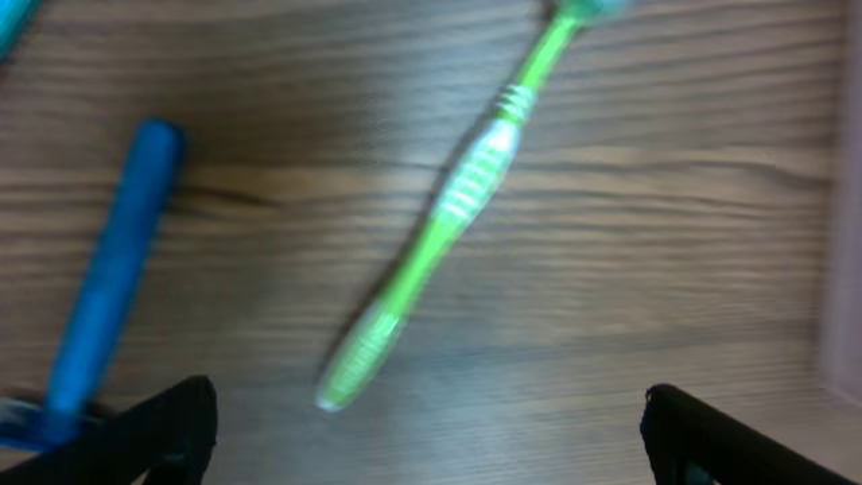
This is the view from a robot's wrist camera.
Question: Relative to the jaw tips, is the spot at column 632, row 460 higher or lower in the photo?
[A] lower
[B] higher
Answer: A

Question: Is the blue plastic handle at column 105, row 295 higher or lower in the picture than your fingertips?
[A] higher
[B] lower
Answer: A

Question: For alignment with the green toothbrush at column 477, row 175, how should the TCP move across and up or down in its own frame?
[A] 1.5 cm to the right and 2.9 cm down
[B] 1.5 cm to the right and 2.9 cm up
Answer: B

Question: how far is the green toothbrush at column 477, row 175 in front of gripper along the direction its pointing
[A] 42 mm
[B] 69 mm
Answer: B

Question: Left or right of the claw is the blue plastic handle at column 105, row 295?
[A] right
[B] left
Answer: B

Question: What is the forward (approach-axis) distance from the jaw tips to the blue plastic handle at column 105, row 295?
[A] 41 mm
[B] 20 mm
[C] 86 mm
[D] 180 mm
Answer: A

